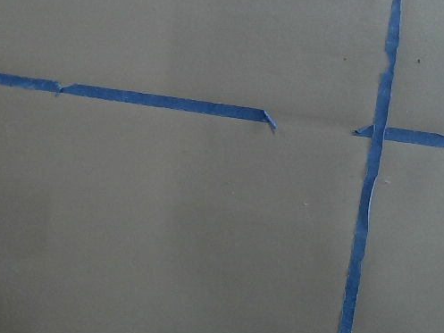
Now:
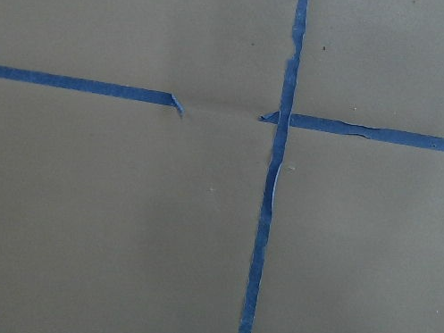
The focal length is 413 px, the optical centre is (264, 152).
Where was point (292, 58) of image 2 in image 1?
[386, 72]
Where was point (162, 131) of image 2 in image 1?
[254, 147]
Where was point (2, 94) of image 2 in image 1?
[95, 113]
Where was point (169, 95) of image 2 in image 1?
[261, 111]
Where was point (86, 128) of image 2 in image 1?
[179, 145]
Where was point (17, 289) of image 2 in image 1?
[112, 304]
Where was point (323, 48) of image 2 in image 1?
[418, 61]
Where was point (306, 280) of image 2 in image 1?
[405, 294]
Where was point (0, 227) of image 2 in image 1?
[95, 243]
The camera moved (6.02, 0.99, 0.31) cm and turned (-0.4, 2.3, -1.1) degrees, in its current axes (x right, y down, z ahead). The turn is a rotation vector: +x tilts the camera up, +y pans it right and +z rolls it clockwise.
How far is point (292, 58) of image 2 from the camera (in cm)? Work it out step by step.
Match in image 1: (386, 72)
Lens distortion: small
With the camera's turn undone = (386, 72) rotated by (0.4, -2.3, 1.1) degrees = (370, 72)
Disparity in x = 370 - 292 = 78 px
Pixels from centre = 370 - 264 = 106 px
Depth = (focal length * move right - pixels from centre * move ahead) / disparity = (413 * 6.02 - 106 * 0.31) / 78 = (2486.26 - 32.86) / 78 = 2453.4 / 78 = 31.5 cm
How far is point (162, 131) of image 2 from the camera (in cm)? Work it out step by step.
Match in image 1: (254, 147)
Lens distortion: small
With the camera's turn undone = (254, 147) rotated by (0.4, -2.3, 1.1) degrees = (238, 144)
Disparity in x = 238 - 162 = 76 px
Pixels from centre = 238 - 264 = -26 px
Depth = (focal length * move right - pixels from centre * move ahead) / disparity = (413 * 6.02 - (-26) * 0.31) / 76 = (2486.26 - (-8.06)) / 76 = 2494.32 / 76 = 32.8 cm
